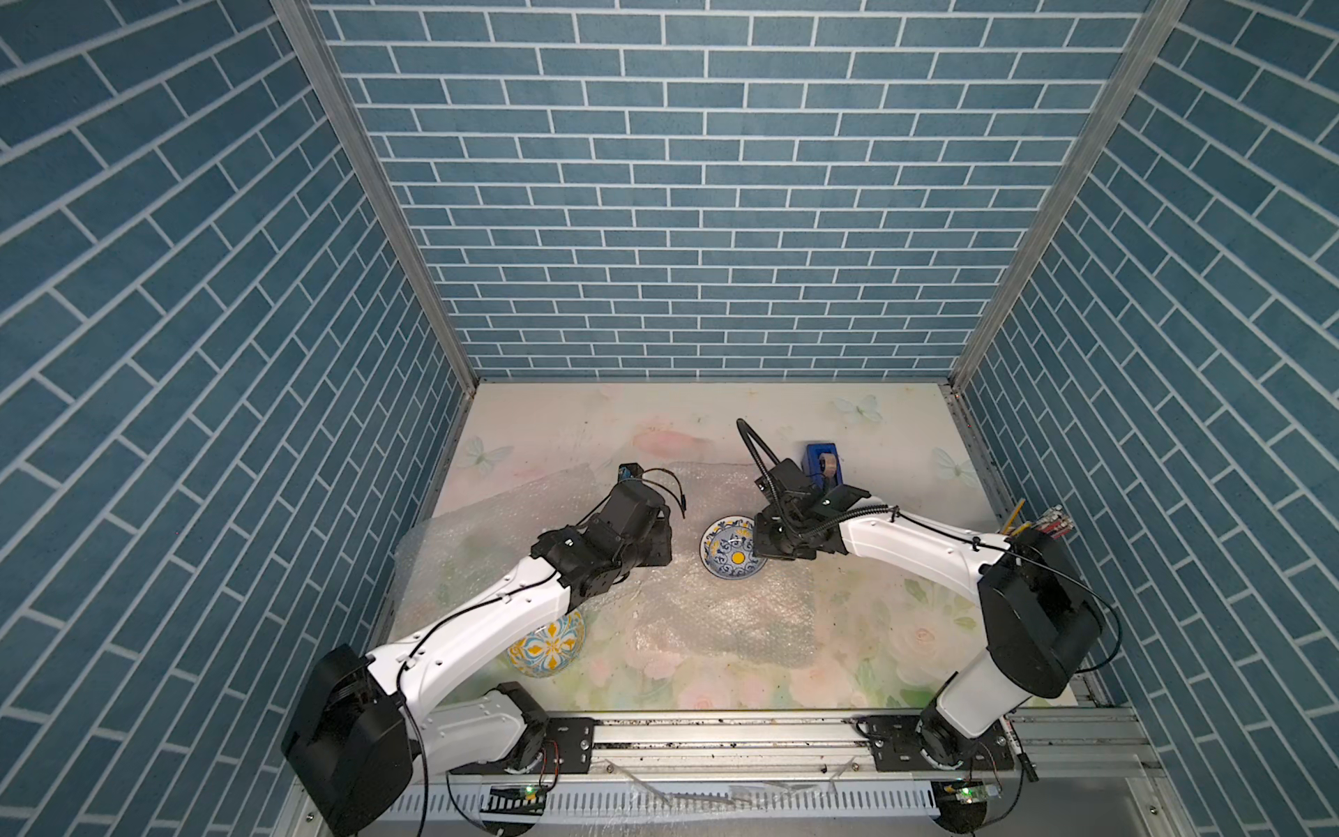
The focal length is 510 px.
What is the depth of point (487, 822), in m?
0.704
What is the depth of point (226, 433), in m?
0.610
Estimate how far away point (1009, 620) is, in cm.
45.4
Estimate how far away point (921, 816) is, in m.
0.708
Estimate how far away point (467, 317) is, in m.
1.125
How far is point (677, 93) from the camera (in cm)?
79.8
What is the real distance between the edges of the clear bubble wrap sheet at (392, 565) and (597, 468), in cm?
41.0
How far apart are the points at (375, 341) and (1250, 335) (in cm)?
126.4
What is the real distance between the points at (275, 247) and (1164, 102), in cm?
126.1
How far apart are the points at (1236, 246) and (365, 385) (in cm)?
126.4
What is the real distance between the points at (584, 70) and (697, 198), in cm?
26.2
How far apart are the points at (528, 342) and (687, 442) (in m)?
0.439
